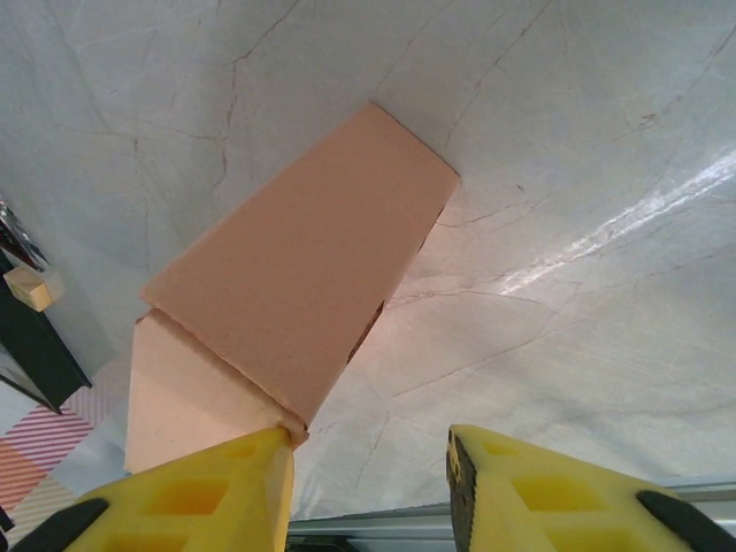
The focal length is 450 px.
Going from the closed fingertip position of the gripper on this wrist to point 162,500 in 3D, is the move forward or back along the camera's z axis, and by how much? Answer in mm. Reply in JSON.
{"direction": "back", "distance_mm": 26}

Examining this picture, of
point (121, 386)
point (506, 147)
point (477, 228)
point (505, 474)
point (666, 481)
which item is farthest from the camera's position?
point (121, 386)

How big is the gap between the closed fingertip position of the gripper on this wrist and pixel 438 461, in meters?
0.20

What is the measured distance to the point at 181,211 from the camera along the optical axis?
234mm

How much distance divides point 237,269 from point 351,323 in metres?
0.03

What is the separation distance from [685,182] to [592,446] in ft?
0.44

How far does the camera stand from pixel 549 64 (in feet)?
0.39

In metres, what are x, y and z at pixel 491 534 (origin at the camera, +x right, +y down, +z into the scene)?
(0.018, 0.036, 0.063)

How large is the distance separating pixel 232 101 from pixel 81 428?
751 mm

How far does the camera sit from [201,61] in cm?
16.9

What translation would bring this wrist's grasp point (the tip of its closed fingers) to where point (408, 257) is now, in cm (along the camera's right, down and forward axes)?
(1.1, -4.0, 2.7)

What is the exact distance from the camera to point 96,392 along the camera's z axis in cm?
54.2

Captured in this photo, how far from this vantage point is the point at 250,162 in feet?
0.62

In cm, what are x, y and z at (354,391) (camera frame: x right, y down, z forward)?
(-0.5, 6.7, 26.8)

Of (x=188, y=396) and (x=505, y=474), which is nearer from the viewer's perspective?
(x=505, y=474)

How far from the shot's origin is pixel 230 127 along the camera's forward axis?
0.18m

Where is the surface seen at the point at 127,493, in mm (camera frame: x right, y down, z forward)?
(-34, 31, 64)

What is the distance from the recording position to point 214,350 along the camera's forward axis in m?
0.08

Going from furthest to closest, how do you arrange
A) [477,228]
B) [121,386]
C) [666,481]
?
1. [121,386]
2. [666,481]
3. [477,228]

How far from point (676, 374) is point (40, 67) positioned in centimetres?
30.2

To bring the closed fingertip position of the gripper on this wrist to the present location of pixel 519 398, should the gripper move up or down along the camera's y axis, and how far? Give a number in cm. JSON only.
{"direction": "down", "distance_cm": 2.0}

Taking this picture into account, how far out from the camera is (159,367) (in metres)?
0.10

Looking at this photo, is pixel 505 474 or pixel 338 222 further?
pixel 338 222

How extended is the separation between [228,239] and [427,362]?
0.483 ft

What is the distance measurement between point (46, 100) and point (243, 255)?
0.21 metres

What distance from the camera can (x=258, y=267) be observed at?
9.6cm

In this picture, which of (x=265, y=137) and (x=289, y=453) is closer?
(x=289, y=453)
